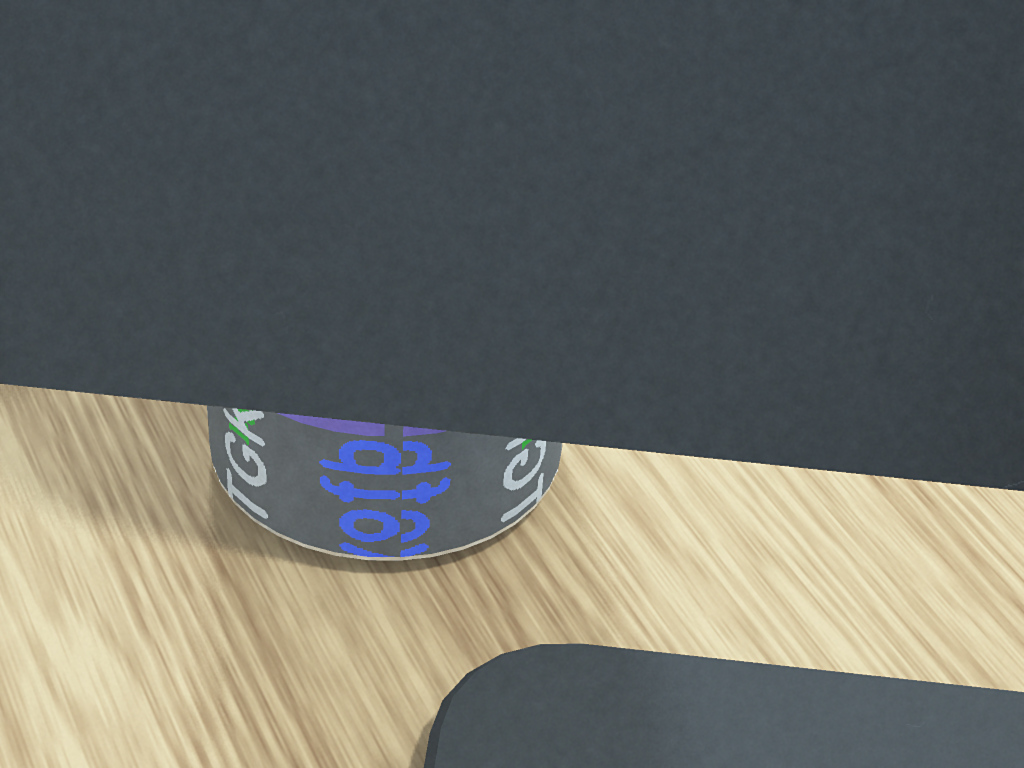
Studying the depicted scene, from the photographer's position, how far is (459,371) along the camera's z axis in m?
0.208

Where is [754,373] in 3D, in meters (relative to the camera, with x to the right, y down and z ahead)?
(0.026, -0.001, 0.205)

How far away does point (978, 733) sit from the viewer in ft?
1.135

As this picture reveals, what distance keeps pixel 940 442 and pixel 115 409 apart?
24.8 cm

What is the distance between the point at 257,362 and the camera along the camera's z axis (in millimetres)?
210

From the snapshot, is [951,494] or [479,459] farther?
[951,494]

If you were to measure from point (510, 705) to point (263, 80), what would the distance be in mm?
181

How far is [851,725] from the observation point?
34.6 cm

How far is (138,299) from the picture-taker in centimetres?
20.7

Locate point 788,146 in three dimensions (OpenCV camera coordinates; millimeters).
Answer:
(27, -23, 187)

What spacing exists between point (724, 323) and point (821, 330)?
0.010m

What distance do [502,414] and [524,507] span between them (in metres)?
0.180

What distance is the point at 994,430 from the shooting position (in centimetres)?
20.6

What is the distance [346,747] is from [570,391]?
6.25 inches

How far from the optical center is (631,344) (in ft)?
0.669

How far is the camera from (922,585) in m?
0.389

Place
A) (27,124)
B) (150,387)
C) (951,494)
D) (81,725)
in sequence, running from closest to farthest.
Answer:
(27,124)
(150,387)
(81,725)
(951,494)

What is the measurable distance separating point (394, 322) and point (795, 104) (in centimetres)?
4.9

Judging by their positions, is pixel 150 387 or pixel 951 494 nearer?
pixel 150 387

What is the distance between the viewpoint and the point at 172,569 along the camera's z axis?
1.252ft

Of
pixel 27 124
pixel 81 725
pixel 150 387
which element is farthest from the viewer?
pixel 81 725

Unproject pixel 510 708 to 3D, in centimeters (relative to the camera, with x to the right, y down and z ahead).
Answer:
(0.0, 5.8, 34.5)

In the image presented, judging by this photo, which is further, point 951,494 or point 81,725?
point 951,494
